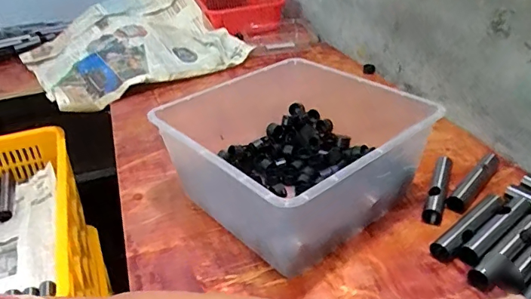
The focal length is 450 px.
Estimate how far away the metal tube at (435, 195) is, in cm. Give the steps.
Edge pixels: (447, 156), (430, 224)
Physical size ≈ 10.4 cm
Size in the image = √((447 - 430)² + (224 - 156)²) = 70 px
Depth = focal length × physical size / size in the image = 450 × 10.4 / 70 = 66.9 cm
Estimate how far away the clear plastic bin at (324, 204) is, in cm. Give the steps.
Edge pixels: (237, 238), (430, 100)
Physical size ≈ 33.9 cm
Size in the image = √((430 - 237)² + (238 - 100)²) = 237 px
Depth = focal length × physical size / size in the image = 450 × 33.9 / 237 = 64.4 cm
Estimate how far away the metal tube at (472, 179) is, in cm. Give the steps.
Edge pixels: (496, 155), (451, 210)
Physical size ≈ 10.5 cm
Size in the image = √((496 - 451)² + (210 - 155)²) = 71 px
Depth = focal length × physical size / size in the image = 450 × 10.5 / 71 = 66.5 cm
